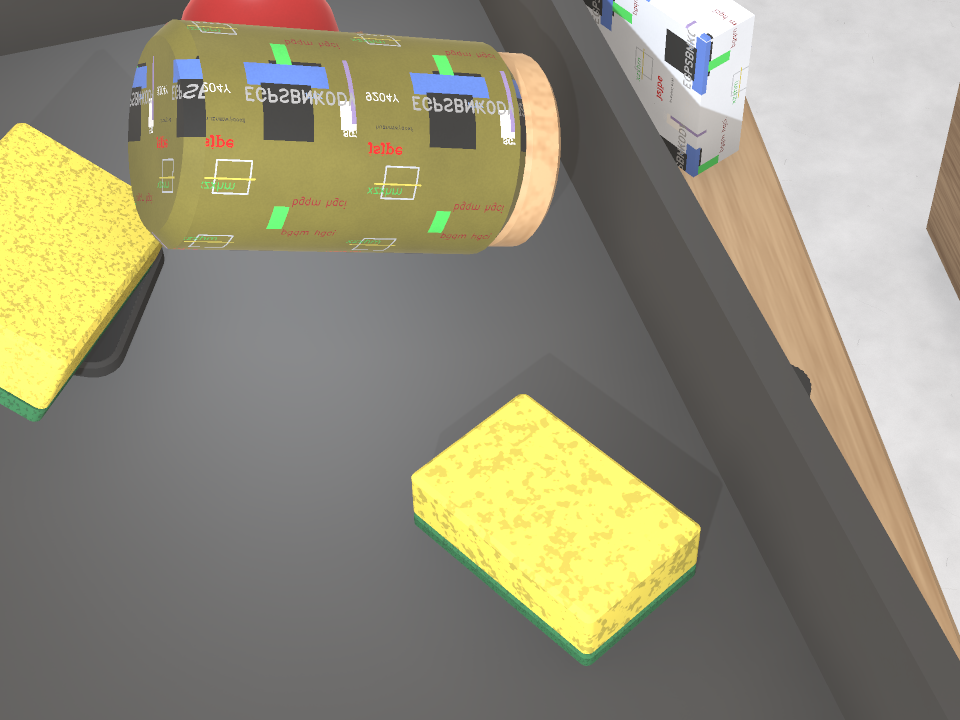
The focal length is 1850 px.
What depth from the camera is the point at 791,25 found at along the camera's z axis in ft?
6.024

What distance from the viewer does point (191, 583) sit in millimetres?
641

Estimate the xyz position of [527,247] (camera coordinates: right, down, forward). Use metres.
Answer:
(0.019, -0.045, 0.749)

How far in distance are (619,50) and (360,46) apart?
0.467 ft

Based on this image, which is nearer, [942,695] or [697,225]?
[942,695]

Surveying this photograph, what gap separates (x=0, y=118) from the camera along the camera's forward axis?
0.807 m

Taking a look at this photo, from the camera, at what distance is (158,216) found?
0.667 m

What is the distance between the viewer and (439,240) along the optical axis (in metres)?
0.701

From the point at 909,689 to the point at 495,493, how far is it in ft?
0.518

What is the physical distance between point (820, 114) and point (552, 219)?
104.2cm

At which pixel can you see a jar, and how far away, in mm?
[338, 141], 658 mm

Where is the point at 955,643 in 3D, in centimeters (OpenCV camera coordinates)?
(16.0, 9.5, 62.4)

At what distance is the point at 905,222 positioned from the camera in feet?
5.401

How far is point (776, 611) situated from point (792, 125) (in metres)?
1.163

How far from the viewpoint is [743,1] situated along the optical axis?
1.863 metres

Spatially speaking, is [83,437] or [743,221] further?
[743,221]

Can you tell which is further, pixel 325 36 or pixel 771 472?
pixel 325 36

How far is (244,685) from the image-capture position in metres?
0.613
